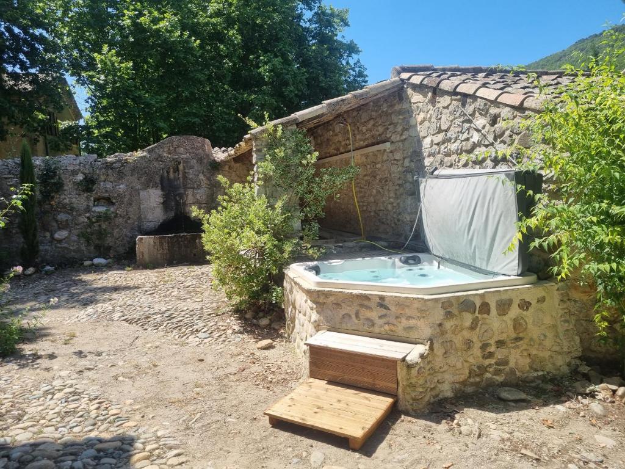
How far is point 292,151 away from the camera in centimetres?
603

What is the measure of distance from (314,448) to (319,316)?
1.30 m

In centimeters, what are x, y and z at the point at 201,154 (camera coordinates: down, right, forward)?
(-180, -250, 944)

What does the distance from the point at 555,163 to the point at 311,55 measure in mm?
11134

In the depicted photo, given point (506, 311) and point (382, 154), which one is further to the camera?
point (382, 154)

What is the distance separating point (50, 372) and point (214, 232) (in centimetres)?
233

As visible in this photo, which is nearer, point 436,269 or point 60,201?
point 436,269

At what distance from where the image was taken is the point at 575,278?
3793 mm

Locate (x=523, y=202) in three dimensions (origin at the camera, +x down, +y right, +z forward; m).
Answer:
(-0.28, 1.87, 3.71)

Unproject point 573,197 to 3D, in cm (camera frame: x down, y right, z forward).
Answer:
(-31, 219, 352)

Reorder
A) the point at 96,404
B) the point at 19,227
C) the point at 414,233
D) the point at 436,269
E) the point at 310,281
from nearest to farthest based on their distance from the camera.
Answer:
the point at 96,404
the point at 310,281
the point at 436,269
the point at 414,233
the point at 19,227

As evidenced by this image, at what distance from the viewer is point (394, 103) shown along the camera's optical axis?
21.5 ft

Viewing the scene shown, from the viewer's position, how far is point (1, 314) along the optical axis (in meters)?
4.60

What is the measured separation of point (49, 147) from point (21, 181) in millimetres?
3425

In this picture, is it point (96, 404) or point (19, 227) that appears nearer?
point (96, 404)

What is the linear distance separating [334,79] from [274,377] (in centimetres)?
1098

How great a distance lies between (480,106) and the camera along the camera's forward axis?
469 cm

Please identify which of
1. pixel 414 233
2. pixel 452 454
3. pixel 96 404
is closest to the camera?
pixel 452 454

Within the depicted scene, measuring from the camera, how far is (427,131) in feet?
19.0

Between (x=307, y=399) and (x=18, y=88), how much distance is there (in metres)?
11.1

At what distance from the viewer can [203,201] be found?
943 centimetres

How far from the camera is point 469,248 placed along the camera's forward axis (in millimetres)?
4512

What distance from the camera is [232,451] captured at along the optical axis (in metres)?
2.84
